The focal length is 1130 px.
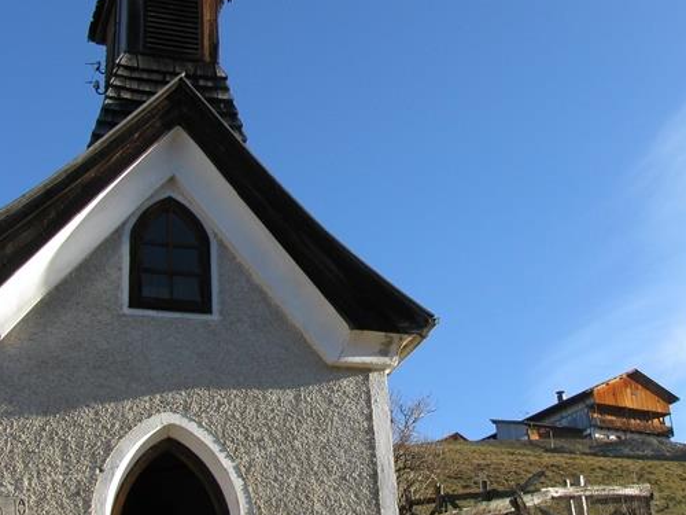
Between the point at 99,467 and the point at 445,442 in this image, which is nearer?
the point at 99,467

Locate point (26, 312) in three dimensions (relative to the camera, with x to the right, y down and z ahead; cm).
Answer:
(-275, 48, 999)

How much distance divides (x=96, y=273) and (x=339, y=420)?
8.50 ft

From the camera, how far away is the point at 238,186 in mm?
11087

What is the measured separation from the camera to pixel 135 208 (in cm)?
1089

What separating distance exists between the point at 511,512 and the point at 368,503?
39.8ft

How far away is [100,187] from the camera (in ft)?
34.7

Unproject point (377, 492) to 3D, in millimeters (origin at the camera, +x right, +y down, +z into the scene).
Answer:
(316, 2114, 10182)

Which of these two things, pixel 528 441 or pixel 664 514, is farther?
pixel 528 441

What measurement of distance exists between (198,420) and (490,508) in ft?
41.6

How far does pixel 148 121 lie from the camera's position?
36.7ft

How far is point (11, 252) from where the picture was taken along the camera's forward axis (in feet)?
32.7

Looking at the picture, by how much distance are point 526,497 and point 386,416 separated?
12223 millimetres

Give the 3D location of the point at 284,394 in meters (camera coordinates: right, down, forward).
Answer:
(-0.53, 1.26, 10.40)

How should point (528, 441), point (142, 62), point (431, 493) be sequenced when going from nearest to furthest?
point (142, 62) → point (431, 493) → point (528, 441)

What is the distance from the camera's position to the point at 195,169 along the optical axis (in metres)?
11.2

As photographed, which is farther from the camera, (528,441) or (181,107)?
(528,441)

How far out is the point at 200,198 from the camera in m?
11.2

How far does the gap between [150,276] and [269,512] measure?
2.46m

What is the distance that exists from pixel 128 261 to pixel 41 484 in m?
2.24

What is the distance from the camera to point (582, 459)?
4890 cm

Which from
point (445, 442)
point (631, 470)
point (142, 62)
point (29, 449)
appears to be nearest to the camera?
point (29, 449)

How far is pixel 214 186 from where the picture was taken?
1118 centimetres
